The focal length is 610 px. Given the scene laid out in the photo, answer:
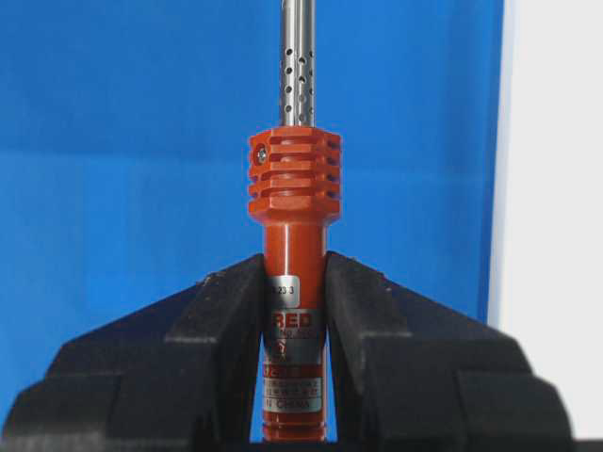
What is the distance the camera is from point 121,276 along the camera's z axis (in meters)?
0.268

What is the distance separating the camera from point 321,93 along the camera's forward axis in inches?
10.94

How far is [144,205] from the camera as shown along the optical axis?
26.8 cm

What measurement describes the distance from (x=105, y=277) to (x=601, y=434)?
0.812ft

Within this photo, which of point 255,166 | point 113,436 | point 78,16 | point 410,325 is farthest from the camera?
point 78,16

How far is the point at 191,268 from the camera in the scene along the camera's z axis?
0.891 feet

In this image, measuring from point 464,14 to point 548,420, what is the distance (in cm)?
25.0

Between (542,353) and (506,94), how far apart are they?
0.409 ft

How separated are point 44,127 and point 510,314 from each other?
0.747ft

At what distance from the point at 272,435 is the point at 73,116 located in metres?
0.178

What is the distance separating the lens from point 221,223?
0.272m

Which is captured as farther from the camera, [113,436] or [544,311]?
[544,311]

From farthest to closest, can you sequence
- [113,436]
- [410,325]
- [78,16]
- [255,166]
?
[78,16], [255,166], [410,325], [113,436]

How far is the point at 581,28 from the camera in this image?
0.287 m

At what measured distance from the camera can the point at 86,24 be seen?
0.858 ft

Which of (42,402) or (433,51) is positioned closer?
(42,402)

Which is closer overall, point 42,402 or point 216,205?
point 42,402

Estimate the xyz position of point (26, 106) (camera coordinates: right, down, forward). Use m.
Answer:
(-0.115, -0.054, 0.260)

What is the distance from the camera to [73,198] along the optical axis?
264 mm

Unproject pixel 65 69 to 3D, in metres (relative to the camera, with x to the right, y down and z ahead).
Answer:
(-0.099, -0.071, 0.261)

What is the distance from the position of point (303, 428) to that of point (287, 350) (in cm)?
1.9

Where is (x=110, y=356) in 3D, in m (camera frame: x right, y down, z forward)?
(-0.024, 0.016, 0.079)

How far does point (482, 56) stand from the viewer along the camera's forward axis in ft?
0.933
